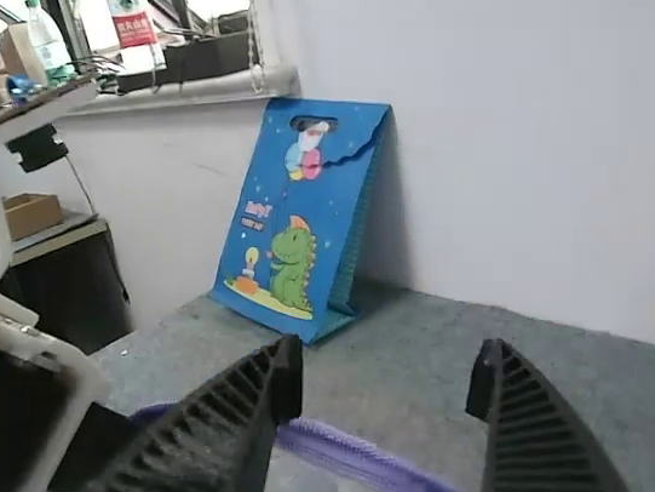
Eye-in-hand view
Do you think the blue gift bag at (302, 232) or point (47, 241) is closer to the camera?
Comparing the blue gift bag at (302, 232) and point (47, 241), the smaller distance from the camera belongs to the blue gift bag at (302, 232).

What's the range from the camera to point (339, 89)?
Along the camera's viewing axis, point (339, 89) is 565 mm out.

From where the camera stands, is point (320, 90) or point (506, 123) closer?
Of point (320, 90) and point (506, 123), the shallower in depth is point (506, 123).

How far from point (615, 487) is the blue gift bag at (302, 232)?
Measured in 3D, the distance from the blue gift bag at (302, 232) to point (615, 487) is 499 mm.

